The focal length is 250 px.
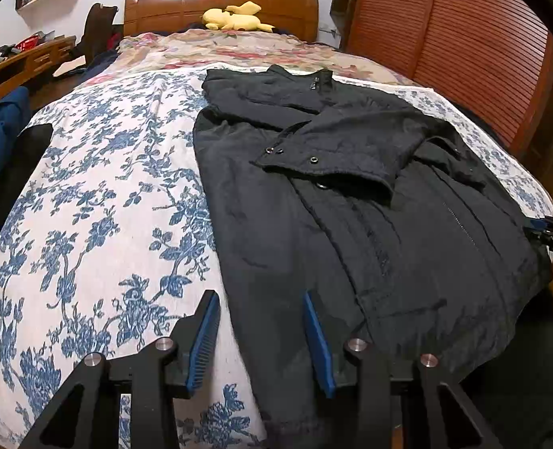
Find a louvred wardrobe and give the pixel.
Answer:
(446, 49)

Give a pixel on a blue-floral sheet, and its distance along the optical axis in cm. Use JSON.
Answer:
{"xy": [106, 209], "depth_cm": 16.7}

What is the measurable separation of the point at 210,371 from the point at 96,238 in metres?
0.12

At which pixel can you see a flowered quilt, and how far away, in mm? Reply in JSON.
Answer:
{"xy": [226, 49], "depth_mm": 895}

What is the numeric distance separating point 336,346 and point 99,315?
123 millimetres

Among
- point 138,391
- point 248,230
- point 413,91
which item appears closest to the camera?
point 138,391

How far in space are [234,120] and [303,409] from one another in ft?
0.99

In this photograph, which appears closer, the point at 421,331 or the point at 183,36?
the point at 421,331

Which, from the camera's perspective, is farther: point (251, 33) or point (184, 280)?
point (251, 33)

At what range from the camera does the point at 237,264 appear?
129 mm

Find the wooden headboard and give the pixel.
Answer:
[223, 5]

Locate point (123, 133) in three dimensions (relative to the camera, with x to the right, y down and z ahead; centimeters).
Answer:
(-19.9, -12.4, 26.8)

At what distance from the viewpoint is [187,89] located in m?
0.40

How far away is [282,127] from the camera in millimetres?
294

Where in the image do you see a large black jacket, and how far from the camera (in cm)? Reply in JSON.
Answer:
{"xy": [347, 193], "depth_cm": 19.9}

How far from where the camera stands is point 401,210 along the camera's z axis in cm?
19.5

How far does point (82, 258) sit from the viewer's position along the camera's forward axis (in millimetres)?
129

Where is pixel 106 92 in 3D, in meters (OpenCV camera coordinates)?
(-0.364, -0.301, 0.393)

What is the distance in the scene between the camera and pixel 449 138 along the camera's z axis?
0.38 metres

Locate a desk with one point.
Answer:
(6,73)

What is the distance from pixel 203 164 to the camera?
0.21 m

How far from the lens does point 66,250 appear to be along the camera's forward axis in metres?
0.13

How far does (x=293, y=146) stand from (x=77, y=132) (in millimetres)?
324
